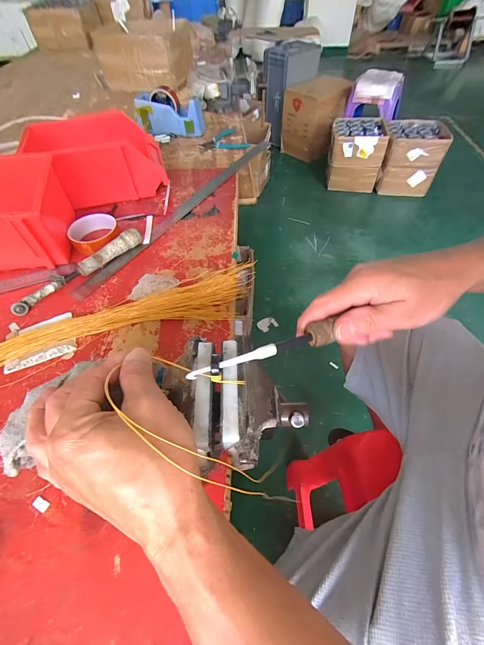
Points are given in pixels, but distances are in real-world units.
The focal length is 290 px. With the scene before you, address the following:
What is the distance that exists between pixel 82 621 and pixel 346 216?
2.119 metres

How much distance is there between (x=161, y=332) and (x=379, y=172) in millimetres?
2131

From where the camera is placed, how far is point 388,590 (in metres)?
0.297

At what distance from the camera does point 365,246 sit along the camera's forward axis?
5.532ft

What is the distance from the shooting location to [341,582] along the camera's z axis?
0.320 meters

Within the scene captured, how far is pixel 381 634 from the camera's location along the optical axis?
275 mm

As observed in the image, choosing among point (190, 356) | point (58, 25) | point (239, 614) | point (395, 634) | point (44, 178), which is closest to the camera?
point (239, 614)

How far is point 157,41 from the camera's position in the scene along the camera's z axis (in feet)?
3.693

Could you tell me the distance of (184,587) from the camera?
0.137 metres

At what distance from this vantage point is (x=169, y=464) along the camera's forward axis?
15.6cm

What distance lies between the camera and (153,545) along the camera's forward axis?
0.472ft

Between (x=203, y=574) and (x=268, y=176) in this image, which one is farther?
(x=268, y=176)

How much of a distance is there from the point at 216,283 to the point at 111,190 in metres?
0.343

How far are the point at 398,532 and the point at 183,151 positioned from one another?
0.990 m

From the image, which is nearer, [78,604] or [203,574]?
[203,574]

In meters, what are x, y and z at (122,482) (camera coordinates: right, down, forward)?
(-0.062, 0.084, 0.150)

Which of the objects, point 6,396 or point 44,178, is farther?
point 44,178

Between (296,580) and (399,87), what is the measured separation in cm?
254.9

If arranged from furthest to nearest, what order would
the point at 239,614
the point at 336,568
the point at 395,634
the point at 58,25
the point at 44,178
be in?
the point at 58,25 > the point at 44,178 > the point at 336,568 > the point at 395,634 > the point at 239,614

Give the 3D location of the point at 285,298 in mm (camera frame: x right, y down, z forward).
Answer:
(225, -125, 1474)

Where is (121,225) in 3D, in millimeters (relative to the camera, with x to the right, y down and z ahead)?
(-236, -191, 562)

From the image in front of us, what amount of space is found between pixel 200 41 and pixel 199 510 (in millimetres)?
2353

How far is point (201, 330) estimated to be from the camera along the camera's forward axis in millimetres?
405
